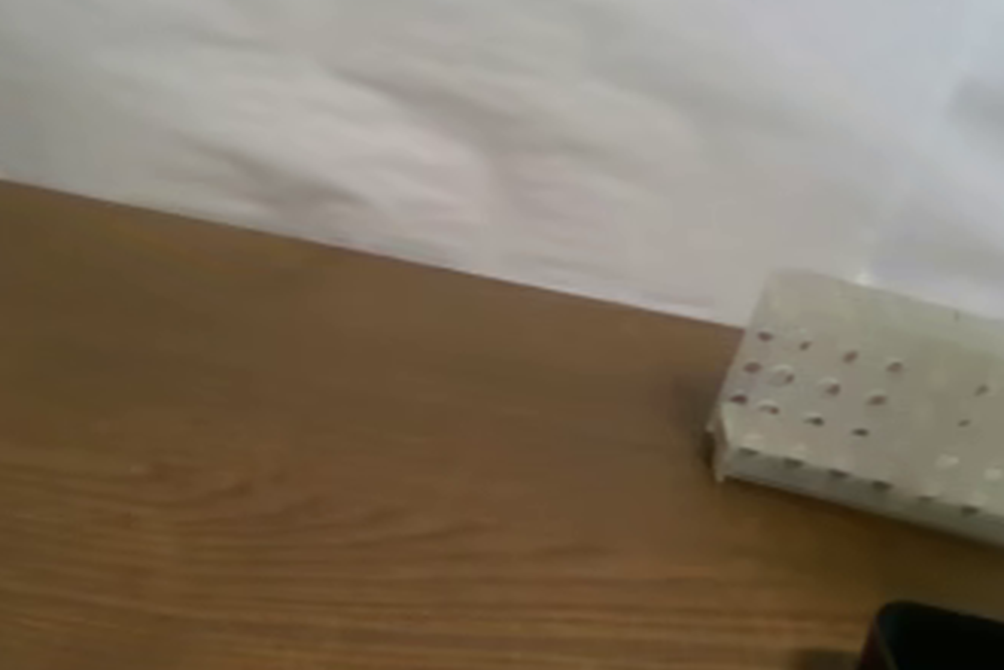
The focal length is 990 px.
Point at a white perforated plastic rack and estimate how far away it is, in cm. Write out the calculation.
Position in the image: (920, 412)
Edges: (913, 517), (966, 314)
Span in the image = √((966 − 913)² + (517 − 314)²) = 210 px
Actual span ≈ 10.2 cm
Distance = focal length × actual span ÷ span in the image = 990 × 10.2 ÷ 210 = 48.1 cm
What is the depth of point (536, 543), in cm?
41.4
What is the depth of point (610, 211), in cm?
61.8
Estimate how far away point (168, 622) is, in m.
0.336
